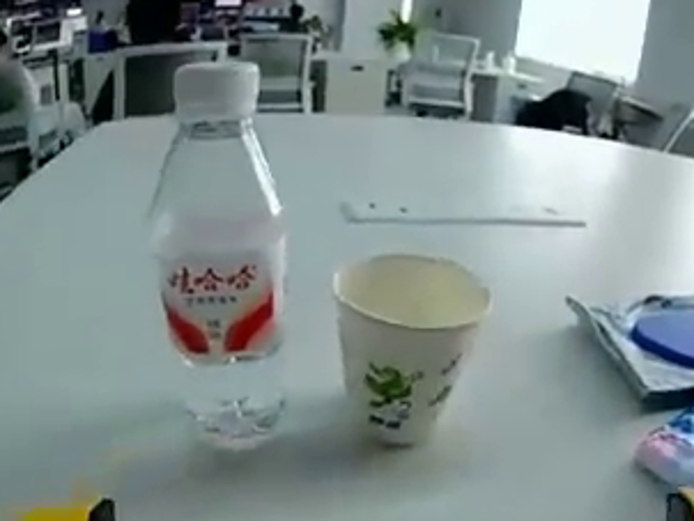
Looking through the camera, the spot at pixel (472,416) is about 26 centimeters away.
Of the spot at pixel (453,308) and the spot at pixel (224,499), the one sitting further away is the spot at pixel (453,308).
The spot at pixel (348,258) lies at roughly 42 centimeters from the camera.
